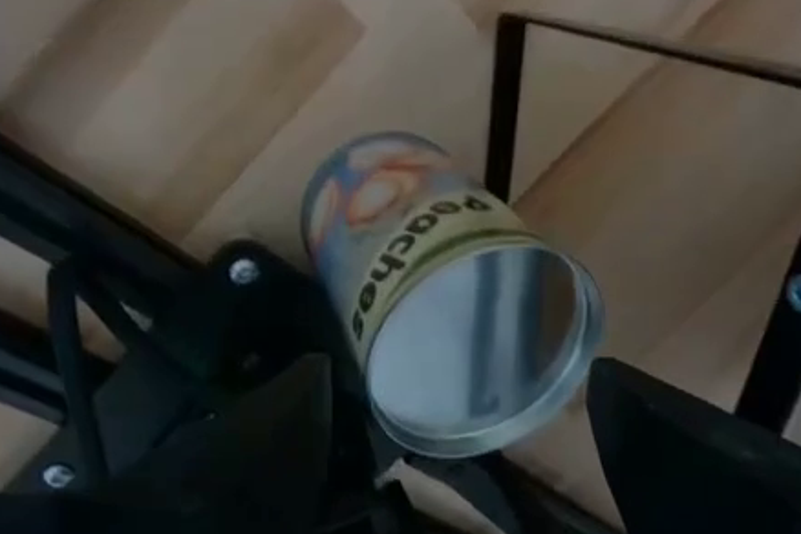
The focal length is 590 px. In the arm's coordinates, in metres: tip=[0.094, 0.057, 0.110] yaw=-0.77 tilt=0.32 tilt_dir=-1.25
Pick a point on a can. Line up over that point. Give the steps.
Can: at (470, 308)
Going straight down, the gripper lands at: (407, 278)
Gap right in the picture ≈ 0.018 m
Gap up in the picture ≈ -0.011 m
Picture right, in the arm's axes = (cos(yaw), sin(yaw)) = (cos(-0.77), sin(-0.77)) = (0.718, -0.696)
Picture up, in the arm's axes = (-sin(yaw), cos(yaw)) = (0.696, 0.718)
Move = gap right × picture right + gap up × picture up = 0.018 × (0.718, -0.696) + (-0.011) × (0.696, 0.718) = (0.005, -0.020) m
Goal = tip + move = (0.094, 0.057) + (0.005, -0.020) = (0.099, 0.037) m
Distance to move = √(0.005² + (-0.020)²) = 0.021 m
Lined up to begin with (within 0.02 m)? 0.021 ≥ 0.02, so no
